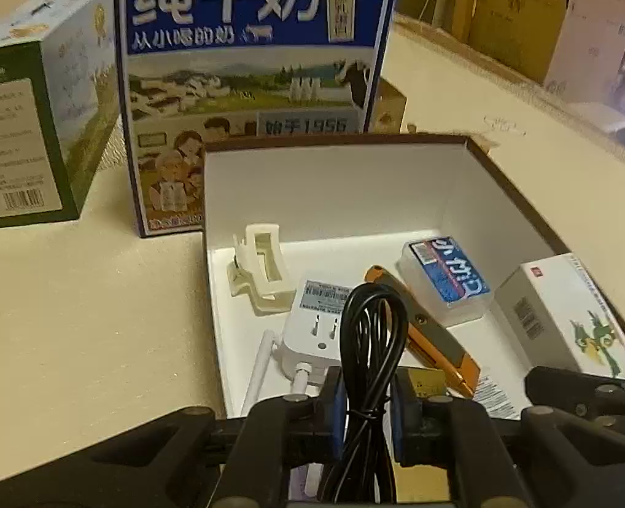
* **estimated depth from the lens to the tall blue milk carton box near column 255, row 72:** 35 cm
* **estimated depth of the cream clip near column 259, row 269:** 38 cm
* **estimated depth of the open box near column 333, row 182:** 41 cm
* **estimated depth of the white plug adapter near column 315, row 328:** 33 cm
